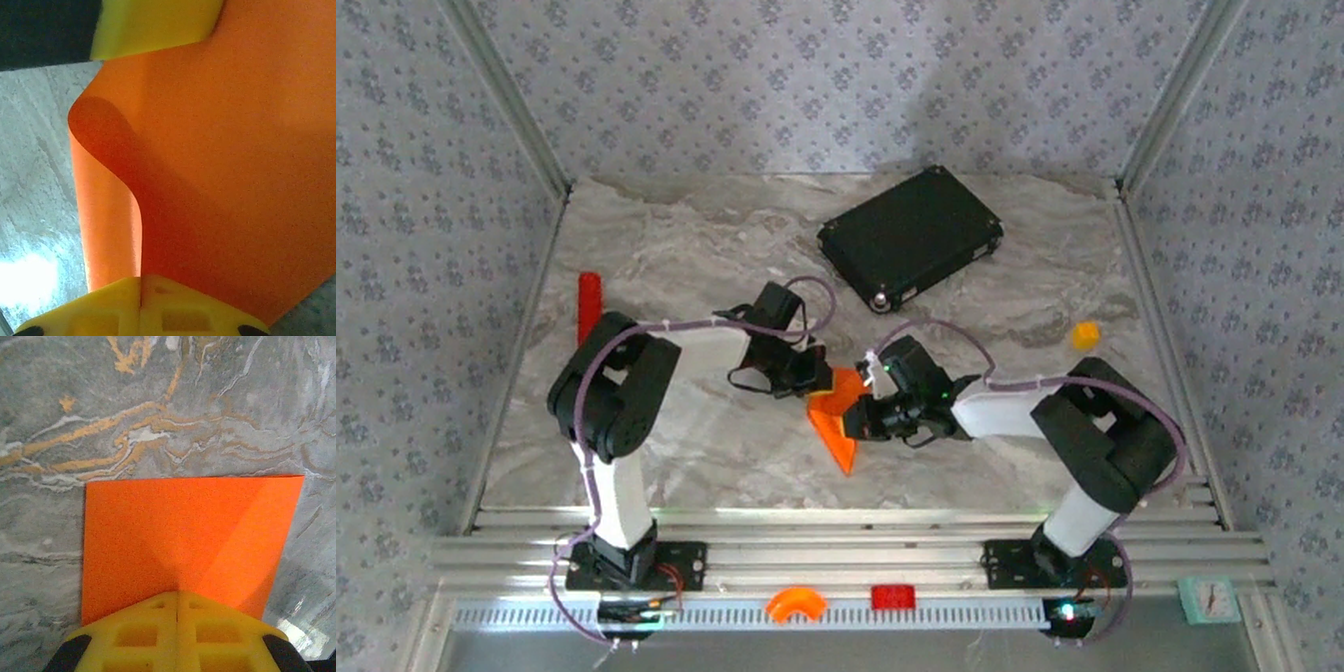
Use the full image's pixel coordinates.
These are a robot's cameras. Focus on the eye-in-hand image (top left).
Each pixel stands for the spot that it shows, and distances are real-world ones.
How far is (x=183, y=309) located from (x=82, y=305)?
23mm

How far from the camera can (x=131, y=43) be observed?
65 millimetres

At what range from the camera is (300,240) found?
7.8 cm

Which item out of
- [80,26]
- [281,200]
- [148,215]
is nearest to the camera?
[80,26]

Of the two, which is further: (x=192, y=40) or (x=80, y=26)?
(x=192, y=40)

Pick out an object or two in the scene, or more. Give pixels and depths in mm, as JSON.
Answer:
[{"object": "sheet", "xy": [233, 163], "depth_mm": 86}]

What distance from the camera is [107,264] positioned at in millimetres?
119

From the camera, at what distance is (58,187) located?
0.470ft

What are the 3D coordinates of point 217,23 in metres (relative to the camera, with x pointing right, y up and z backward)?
(0.013, 0.038, -0.085)

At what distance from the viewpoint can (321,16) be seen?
0.071 metres

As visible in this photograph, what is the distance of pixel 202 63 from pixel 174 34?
0.69 inches

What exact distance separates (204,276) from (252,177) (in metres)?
0.034

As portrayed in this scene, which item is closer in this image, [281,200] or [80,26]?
[80,26]

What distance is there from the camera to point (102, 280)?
0.120 meters

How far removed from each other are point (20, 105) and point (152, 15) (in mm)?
120

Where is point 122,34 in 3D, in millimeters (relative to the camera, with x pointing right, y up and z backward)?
(-9, 27, -63)

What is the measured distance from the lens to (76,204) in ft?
0.444

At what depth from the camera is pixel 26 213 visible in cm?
16.6
